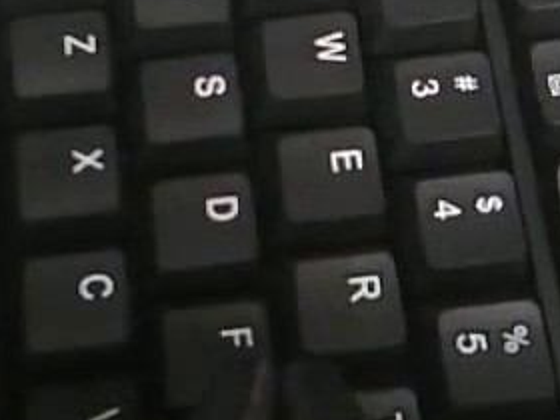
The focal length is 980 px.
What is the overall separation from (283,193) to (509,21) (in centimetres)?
4.5

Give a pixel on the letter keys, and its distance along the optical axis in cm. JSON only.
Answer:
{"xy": [209, 209], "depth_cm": 14.0}

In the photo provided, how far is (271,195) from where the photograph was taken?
5.59 inches

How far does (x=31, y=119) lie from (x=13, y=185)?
11 millimetres

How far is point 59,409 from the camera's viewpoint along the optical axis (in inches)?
5.19

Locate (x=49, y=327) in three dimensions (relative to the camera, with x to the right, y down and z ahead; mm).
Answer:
(-32, 16, 135)

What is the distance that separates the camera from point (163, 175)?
0.469ft

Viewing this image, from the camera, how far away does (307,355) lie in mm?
134

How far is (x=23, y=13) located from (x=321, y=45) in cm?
4.6

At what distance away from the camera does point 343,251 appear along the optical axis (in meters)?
0.141

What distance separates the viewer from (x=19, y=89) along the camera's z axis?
0.476 ft

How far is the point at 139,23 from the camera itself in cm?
14.9

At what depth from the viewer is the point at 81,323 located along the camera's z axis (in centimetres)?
13.5

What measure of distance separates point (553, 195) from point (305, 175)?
3.6 centimetres

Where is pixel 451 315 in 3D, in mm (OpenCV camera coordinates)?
(23, 14, 135)
